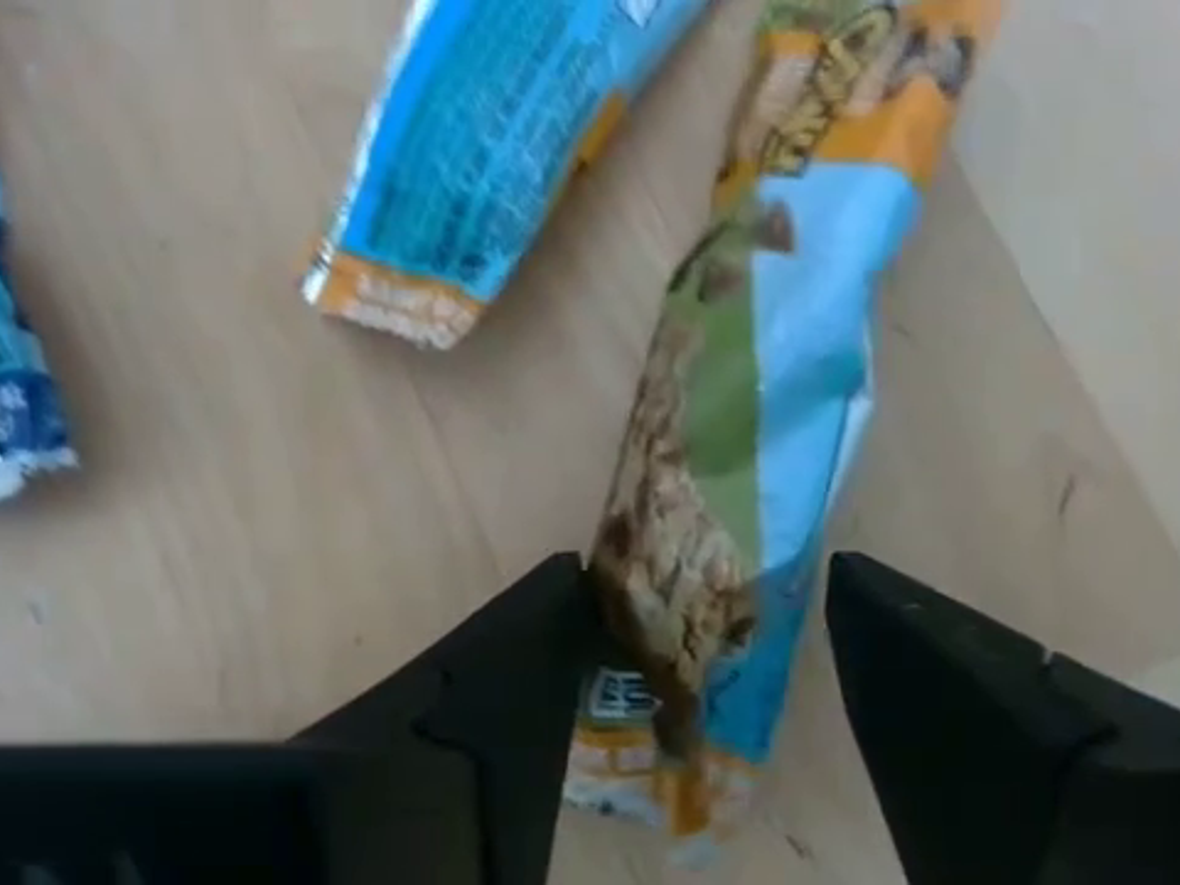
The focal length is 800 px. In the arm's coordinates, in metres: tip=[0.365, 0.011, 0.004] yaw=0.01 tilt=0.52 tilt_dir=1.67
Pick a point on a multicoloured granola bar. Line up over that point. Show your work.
Multicoloured granola bar: pixel (763, 392)
Spot straight below the gripper: (708, 583)
Error right in the picture ≈ 0.006 m
Error up in the picture ≈ 0.021 m
Picture right, in the arm's axes = (cos(yaw), sin(yaw)) = (cos(0.01), sin(0.01)) = (1.000, 0.010)
Picture up, in the arm's axes = (-sin(yaw), cos(yaw)) = (-0.010, 1.000)
Move = error right × picture right + error up × picture up = 0.006 × (1.000, 0.010) + 0.021 × (-0.010, 1.000) = (0.006, 0.021) m
Goal = tip + move = (0.365, 0.011) + (0.006, 0.021) = (0.371, 0.032) m
Distance to move = √(0.006² + 0.021²) = 0.022 m
Lined up to begin with (within 0.02 m)? 0.022 ≥ 0.02, so no
